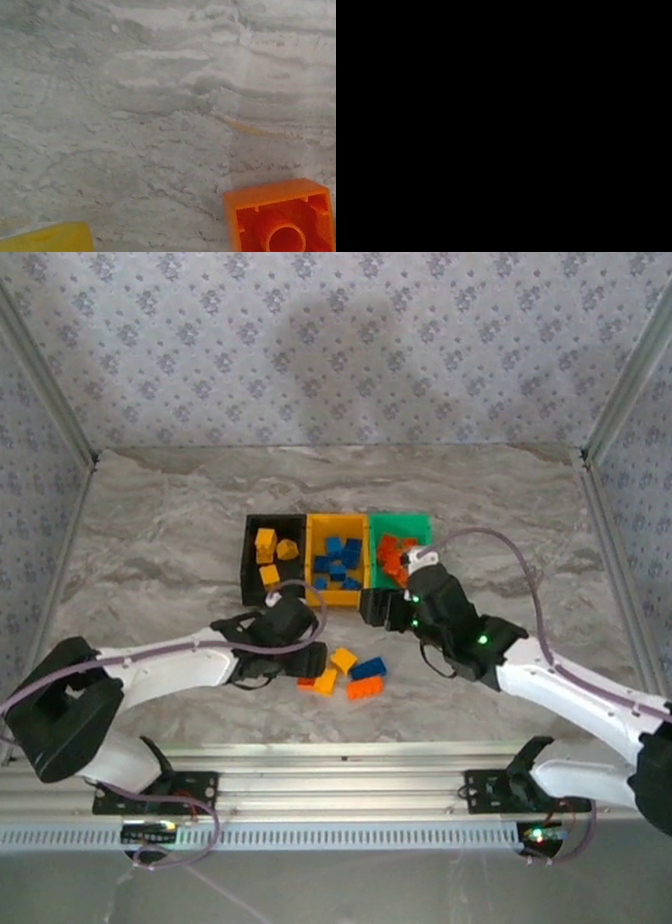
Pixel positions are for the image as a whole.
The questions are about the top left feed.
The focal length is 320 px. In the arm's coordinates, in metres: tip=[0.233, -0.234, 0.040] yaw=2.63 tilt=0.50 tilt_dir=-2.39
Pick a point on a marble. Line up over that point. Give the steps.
Marble: pixel (195, 86)
Where the gripper would land: (208, 216)
Error right in the image: about -0.005 m
Error up in the image: about 0.048 m
Image right, in the arm's axes = (cos(yaw), sin(yaw)) = (cos(2.63), sin(2.63)) = (-0.872, 0.490)
Image up, in the arm's axes = (-sin(yaw), cos(yaw)) = (-0.490, -0.872)
Move = error right * image right + error up * image up = -0.005 * (-0.872, 0.490) + 0.048 * (-0.490, -0.872) = (-0.019, -0.044) m
Target = tip + move = (0.233, -0.234) + (-0.019, -0.044) = (0.214, -0.278) m
Distance to move = sqrt((-0.019)^2 + (-0.044)^2) = 0.048 m
Lined up already (within 0.02 m)? 0.048 >= 0.02, so no
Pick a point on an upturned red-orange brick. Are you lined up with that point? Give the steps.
Upturned red-orange brick: pixel (284, 251)
Where the gripper would land: (208, 216)
Error right in the image: about 0.022 m
Error up in the image: about -0.007 m
Image right, in the arm's axes = (cos(yaw), sin(yaw)) = (cos(2.63), sin(2.63)) = (-0.872, 0.490)
Image up, in the arm's axes = (-sin(yaw), cos(yaw)) = (-0.490, -0.872)
Move = error right * image right + error up * image up = 0.022 * (-0.872, 0.490) + (-0.007) * (-0.490, -0.872) = (-0.016, 0.017) m
Target = tip + move = (0.233, -0.234) + (-0.016, 0.017) = (0.217, -0.217) m
Distance to move = sqrt((-0.016)^2 + 0.017^2) = 0.023 m
Lined up (within 0.02 m)? 0.023 >= 0.02, so no
